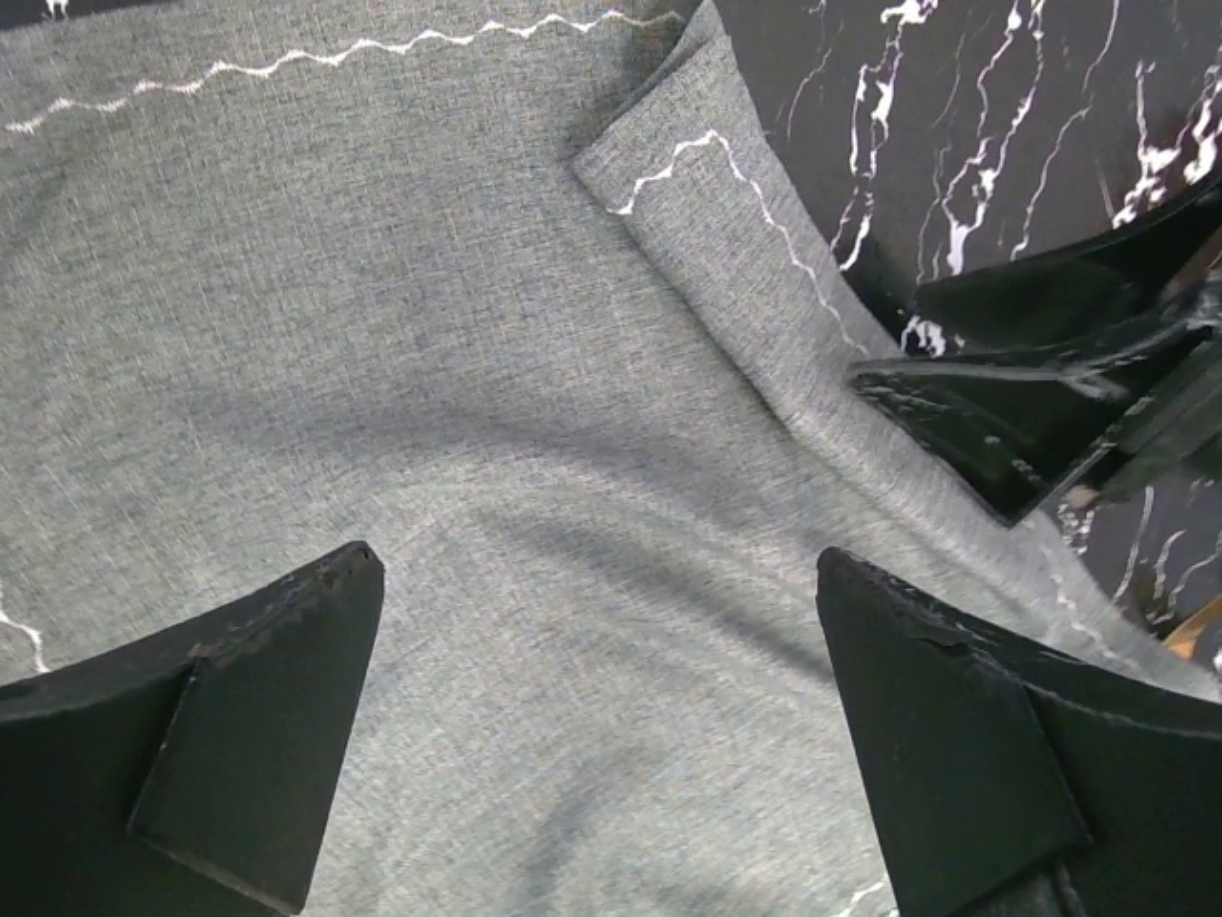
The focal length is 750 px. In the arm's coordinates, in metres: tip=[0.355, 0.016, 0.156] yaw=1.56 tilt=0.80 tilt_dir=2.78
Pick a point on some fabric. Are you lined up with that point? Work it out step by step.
Fabric: at (461, 285)
Going straight down, the gripper lands at: (484, 470)
Offset right in the image ≈ -0.008 m
Offset up in the image ≈ 0.067 m
Image right, in the arm's axes = (cos(yaw), sin(yaw)) = (cos(1.56), sin(1.56)) = (0.011, 1.000)
Image up, in the arm's axes = (-sin(yaw), cos(yaw)) = (-1.000, 0.011)
Move = offset right * image right + offset up * image up = -0.008 * (0.011, 1.000) + 0.067 * (-1.000, 0.011) = (-0.067, -0.007) m
Goal = tip + move = (0.355, 0.016) + (-0.067, -0.007) = (0.288, 0.009) m
Distance to move = sqrt((-0.067)^2 + (-0.007)^2) = 0.067 m
Lined up (within 0.02 m)? 0.067 >= 0.02, so no
